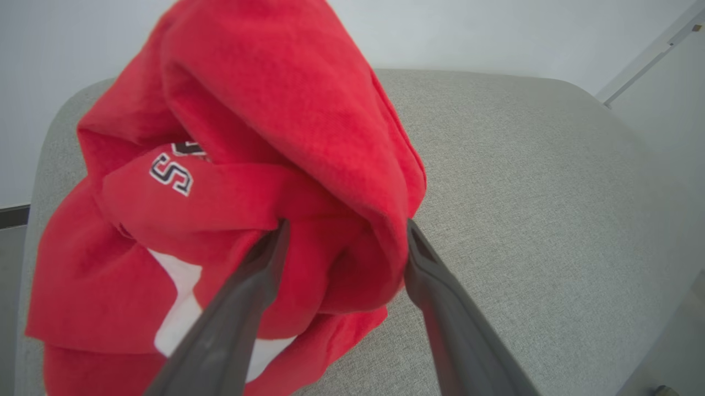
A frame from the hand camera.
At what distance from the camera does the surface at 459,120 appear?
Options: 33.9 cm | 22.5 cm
33.9 cm

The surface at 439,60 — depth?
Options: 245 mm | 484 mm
484 mm

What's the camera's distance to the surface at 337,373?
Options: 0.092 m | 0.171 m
0.171 m

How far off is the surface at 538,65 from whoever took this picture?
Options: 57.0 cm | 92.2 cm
57.0 cm

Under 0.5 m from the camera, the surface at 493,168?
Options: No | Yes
Yes

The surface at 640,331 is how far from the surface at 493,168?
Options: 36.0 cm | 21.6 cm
21.6 cm

